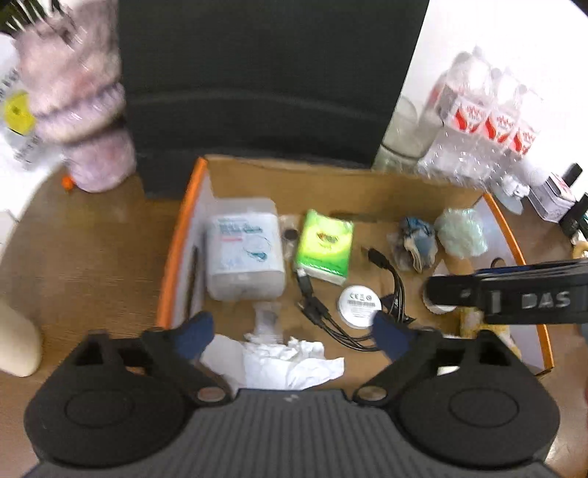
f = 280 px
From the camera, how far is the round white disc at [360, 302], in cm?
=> Roughly 23.6 centimeters.
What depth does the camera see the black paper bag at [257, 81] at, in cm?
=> Roughly 19.8 centimeters.
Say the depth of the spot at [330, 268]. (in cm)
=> Roughly 24.0 centimeters.
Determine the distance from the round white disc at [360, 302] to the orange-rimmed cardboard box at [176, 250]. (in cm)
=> Roughly 15.9 centimeters.
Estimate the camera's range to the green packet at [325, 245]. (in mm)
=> Roughly 252 millimeters.
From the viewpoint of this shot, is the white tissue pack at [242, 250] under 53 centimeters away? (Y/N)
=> Y.
